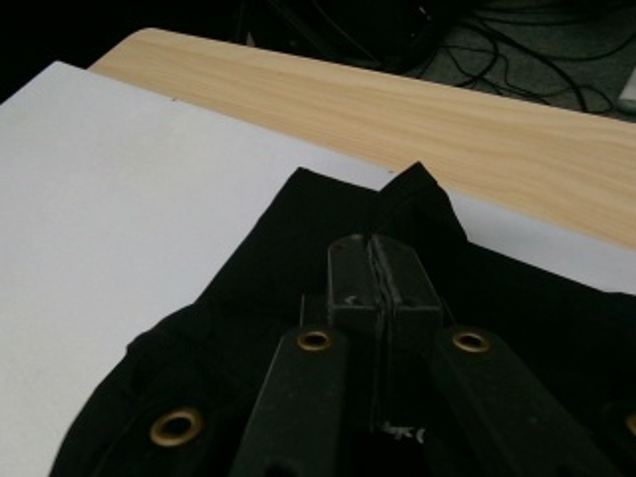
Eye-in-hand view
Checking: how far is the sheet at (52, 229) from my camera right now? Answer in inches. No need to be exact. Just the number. 11
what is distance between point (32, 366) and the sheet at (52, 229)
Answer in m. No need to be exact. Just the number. 0.10
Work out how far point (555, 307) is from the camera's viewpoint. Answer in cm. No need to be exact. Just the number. 17
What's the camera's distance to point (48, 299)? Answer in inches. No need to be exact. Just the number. 10
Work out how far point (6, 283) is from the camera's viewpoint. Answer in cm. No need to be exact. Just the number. 27
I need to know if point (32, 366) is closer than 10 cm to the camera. nope
